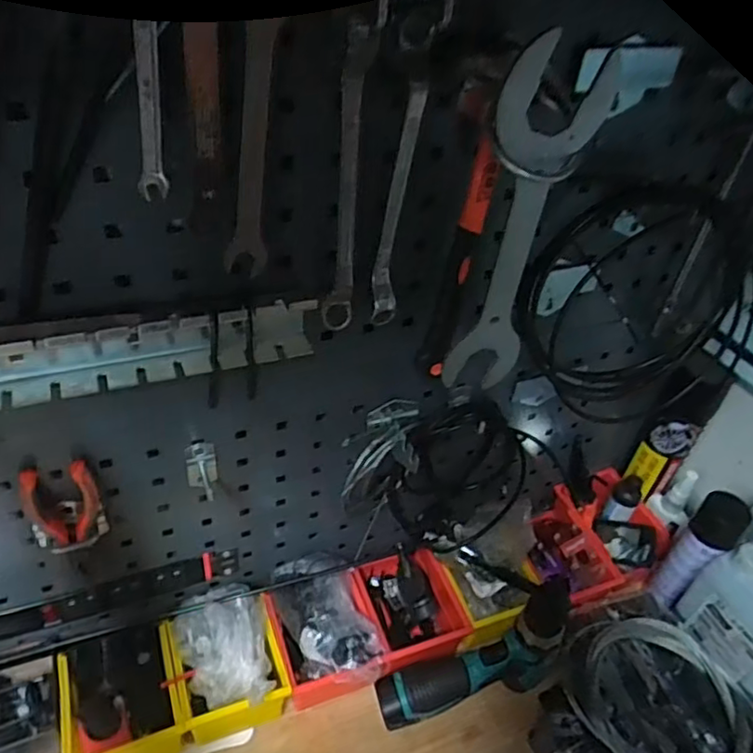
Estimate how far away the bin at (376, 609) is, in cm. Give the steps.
Edges: (391, 556), (432, 658)
Real size parallel to the image plane: about 13.0 cm
Size in pixels = sqrt((432 - 391)^2 + (658 - 556)^2) = 110 px
Focal length: about 630 px
Depth = focal length * real size / size in pixels = 630 * 13.0 / 110 = 74.5 cm
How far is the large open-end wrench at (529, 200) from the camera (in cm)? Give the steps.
Edges: (616, 49), (486, 389)
Real size parallel to the image plane: about 26.2 cm
Size in pixels = sqrt((616 - 486)^2 + (389 - 49)^2) = 364 px
Depth = focal length * real size / size in pixels = 630 * 26.2 / 364 = 45.3 cm
